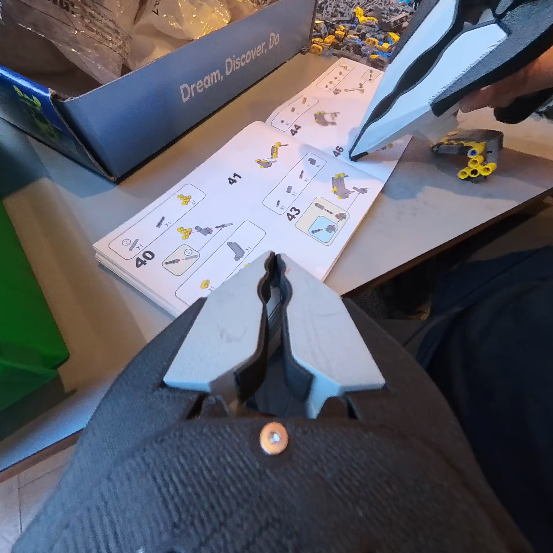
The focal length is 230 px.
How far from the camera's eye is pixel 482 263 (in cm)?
29.9

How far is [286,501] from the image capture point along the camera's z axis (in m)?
0.042

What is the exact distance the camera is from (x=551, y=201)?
0.336m

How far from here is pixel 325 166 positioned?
0.196 meters

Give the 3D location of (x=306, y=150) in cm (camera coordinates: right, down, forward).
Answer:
(2.7, -11.1, 20.4)

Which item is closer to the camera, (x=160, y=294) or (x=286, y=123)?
(x=160, y=294)

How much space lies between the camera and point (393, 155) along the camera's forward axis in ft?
0.708

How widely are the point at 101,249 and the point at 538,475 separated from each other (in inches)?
11.39

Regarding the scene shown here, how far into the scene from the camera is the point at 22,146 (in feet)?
0.627

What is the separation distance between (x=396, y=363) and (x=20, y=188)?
265mm

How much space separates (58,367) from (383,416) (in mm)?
157

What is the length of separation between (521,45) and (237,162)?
0.176 m

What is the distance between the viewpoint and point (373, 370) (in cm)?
6.8

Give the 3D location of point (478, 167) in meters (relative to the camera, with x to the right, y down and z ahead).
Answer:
(0.171, -0.093, 0.197)

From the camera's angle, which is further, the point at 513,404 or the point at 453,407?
the point at 453,407

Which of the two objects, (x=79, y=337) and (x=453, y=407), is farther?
(x=453, y=407)

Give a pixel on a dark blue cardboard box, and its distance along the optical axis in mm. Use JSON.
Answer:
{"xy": [179, 104], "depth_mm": 188}

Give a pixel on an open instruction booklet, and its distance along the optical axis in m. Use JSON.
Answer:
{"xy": [239, 194], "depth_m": 0.174}

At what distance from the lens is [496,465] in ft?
0.484
